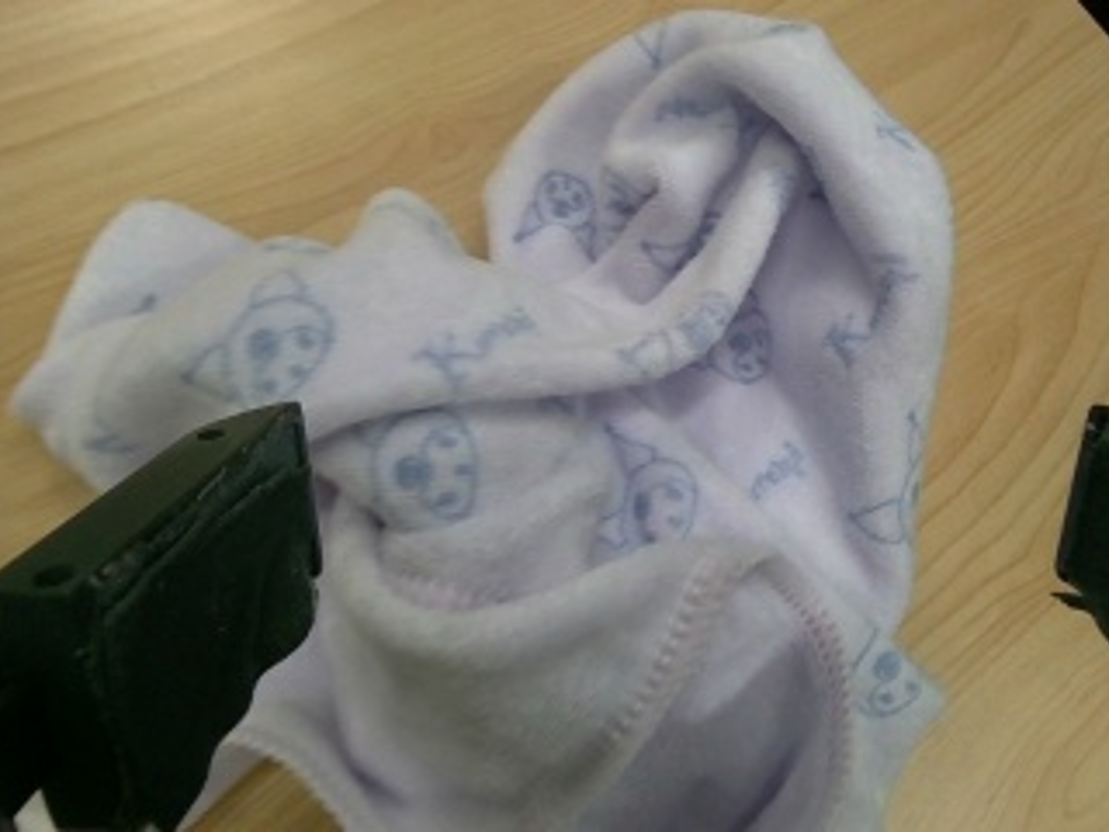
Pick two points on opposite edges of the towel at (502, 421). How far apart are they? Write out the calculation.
True size ≈ 21.1 cm
Endpoints: (25, 421), (927, 421)
Size in pixels = 927 - 25 = 902 px
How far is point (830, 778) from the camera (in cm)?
13.5
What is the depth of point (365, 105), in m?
0.24
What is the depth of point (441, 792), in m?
0.14
